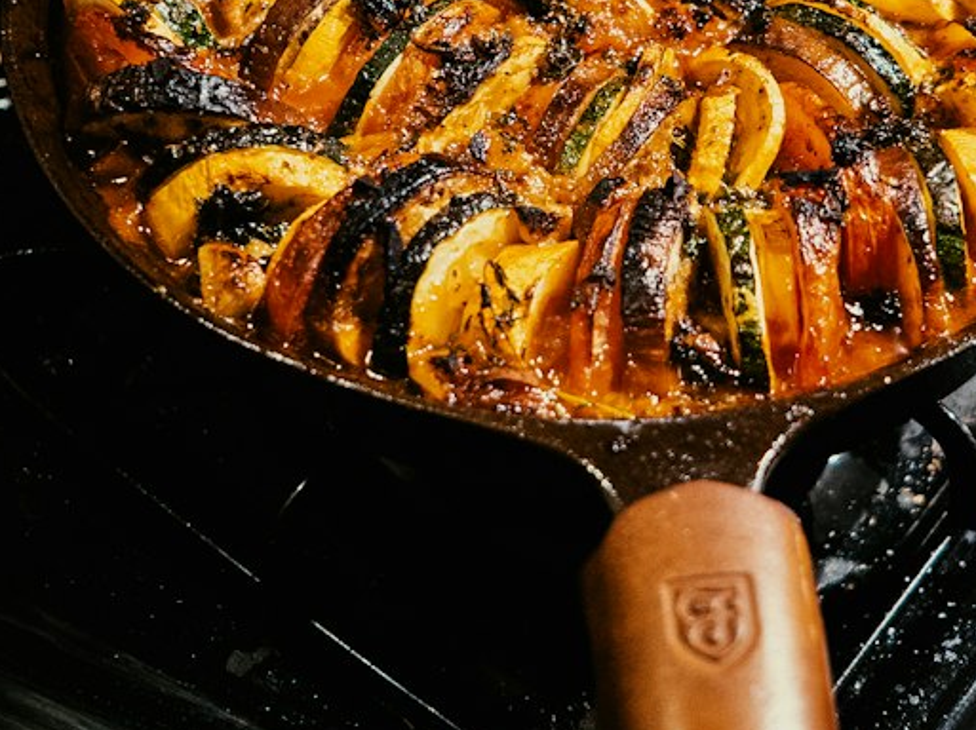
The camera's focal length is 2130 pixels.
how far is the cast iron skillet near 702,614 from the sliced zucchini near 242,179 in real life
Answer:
6.7 inches.
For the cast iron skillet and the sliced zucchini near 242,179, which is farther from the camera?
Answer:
The sliced zucchini.
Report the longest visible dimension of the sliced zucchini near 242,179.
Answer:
1.7 inches.
